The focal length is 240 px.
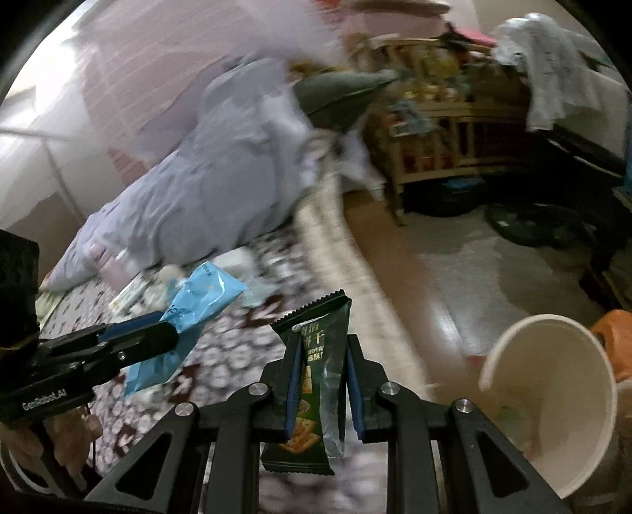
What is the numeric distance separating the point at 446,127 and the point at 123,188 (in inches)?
81.97

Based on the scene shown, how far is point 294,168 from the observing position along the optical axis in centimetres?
30.7

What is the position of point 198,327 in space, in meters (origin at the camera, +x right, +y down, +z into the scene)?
(-0.077, 0.031, 0.144)

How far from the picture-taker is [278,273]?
317mm

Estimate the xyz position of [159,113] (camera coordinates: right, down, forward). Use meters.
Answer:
(-0.374, -0.396, 0.381)

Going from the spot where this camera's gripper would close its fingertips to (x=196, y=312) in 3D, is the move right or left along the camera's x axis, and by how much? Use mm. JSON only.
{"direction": "left", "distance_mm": 80}

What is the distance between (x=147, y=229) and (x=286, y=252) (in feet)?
1.047

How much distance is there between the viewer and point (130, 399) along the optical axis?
25.5 centimetres

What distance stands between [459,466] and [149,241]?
1.856 feet

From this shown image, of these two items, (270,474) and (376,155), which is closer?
(270,474)

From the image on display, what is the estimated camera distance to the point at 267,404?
73 mm

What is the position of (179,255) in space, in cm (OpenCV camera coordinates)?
(-27.0, -5.0, 41.8)

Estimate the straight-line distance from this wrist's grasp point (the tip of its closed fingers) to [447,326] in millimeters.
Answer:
145

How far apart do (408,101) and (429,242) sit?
580 mm

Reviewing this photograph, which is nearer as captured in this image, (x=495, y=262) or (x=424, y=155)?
(x=495, y=262)

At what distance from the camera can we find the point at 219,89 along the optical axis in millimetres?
302

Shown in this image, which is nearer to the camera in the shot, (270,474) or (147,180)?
(270,474)

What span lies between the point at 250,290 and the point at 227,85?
0.356 m

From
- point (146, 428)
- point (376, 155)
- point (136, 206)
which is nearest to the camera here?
point (146, 428)

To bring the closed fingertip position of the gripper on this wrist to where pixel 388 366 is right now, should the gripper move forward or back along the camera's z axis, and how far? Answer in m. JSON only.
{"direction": "forward", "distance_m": 0.041}

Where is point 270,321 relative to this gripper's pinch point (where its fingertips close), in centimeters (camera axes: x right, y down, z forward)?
(-5.7, 1.1, 15.1)

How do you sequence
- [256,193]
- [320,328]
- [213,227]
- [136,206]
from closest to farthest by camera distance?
[320,328]
[256,193]
[213,227]
[136,206]

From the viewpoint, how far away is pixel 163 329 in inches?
4.69

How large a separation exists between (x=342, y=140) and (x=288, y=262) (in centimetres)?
26.4

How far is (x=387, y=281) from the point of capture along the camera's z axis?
0.870 feet

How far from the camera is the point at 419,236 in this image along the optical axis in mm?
966

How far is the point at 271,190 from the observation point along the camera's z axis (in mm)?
331
